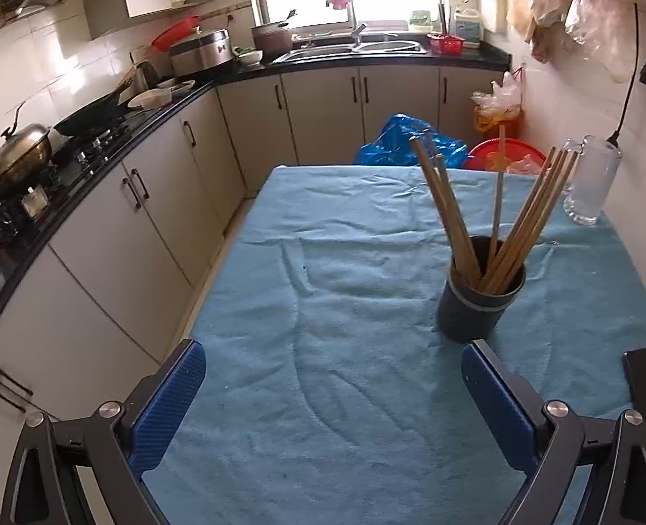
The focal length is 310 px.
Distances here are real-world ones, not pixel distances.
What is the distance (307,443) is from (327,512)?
0.254 ft

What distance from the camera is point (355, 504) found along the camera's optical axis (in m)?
0.227

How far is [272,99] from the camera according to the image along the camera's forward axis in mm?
1383

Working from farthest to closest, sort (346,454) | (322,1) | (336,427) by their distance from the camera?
(322,1)
(336,427)
(346,454)

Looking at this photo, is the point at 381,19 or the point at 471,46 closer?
the point at 471,46

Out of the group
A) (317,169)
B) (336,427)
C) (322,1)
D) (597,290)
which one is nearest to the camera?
(336,427)

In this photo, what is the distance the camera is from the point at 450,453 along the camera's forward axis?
0.248m

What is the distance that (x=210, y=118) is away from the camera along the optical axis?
53.38 inches

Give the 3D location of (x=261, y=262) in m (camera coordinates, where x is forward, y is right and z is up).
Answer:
(0.458, -0.091, -0.001)

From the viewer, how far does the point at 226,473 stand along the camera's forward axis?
0.257 meters

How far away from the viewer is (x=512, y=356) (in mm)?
305

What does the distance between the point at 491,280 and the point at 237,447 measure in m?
0.323

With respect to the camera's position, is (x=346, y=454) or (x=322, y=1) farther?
(x=322, y=1)

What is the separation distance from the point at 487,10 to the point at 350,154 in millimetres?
1119

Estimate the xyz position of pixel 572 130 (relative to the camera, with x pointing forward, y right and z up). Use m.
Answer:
(0.655, 0.761, 0.400)

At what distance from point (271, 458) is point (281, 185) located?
48.2 cm

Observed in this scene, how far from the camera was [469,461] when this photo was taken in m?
0.237

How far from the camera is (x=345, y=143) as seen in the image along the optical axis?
4.951ft

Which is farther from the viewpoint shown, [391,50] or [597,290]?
[391,50]

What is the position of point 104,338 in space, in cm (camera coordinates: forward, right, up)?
(80.5, -70.9, -25.0)

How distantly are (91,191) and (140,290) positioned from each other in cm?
41.0

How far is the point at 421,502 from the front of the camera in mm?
218

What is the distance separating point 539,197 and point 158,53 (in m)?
2.129
